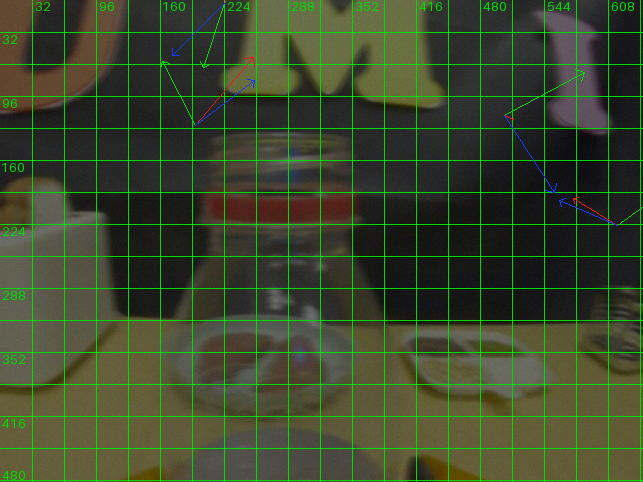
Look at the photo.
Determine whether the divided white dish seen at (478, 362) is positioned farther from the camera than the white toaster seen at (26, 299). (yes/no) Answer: Yes.
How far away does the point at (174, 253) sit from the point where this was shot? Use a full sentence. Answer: The camera is separated from the point at (174, 253) by 601 mm.
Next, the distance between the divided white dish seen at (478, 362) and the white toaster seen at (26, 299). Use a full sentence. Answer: The white toaster seen at (26, 299) lies at a distance from the divided white dish seen at (478, 362) of about 458 mm.
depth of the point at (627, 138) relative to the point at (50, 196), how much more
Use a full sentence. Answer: The difference in camera distance, the point at (627, 138) minus the point at (50, 196), is 332 mm.
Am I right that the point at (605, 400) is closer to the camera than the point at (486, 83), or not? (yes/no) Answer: Yes.
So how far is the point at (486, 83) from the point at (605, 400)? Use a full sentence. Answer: The vector from the point at (486, 83) to the point at (605, 400) has a length of 580 mm.
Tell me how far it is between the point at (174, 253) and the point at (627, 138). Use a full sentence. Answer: The 3D distance between the point at (174, 253) and the point at (627, 138) comes to 892 mm.
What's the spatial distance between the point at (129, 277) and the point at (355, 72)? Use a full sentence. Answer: The direct distance between the point at (129, 277) and the point at (355, 72) works out to 485 mm.
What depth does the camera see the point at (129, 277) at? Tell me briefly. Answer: The depth at the point at (129, 277) is 591 mm.
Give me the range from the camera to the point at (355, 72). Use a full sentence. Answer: From where the picture was taken, the point at (355, 72) is about 636 mm away.
